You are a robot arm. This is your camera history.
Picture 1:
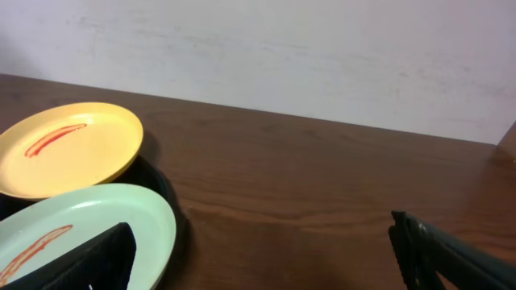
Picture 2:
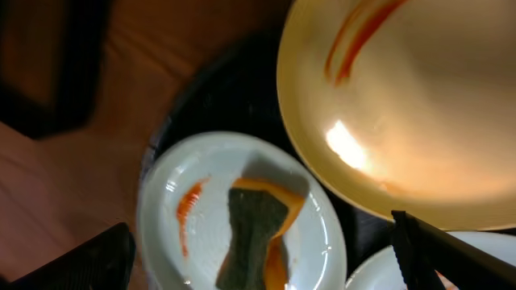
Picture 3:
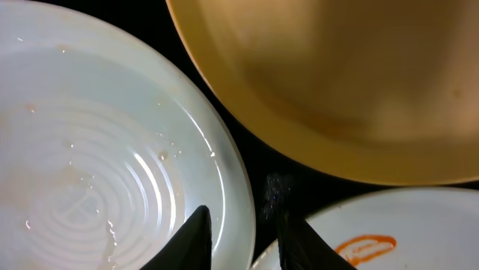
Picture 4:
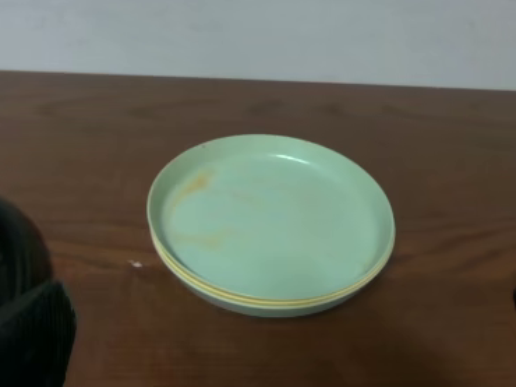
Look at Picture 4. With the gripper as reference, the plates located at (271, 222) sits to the left.
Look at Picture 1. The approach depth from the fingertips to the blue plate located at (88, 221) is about 14.1cm.
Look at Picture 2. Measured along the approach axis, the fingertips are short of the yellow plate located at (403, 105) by 8.5cm.
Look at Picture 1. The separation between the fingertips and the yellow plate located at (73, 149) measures 36.9cm.
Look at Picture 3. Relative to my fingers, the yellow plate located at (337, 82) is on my right.
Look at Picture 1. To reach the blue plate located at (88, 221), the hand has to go left.
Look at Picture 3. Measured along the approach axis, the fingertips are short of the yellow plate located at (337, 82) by 3.5cm.
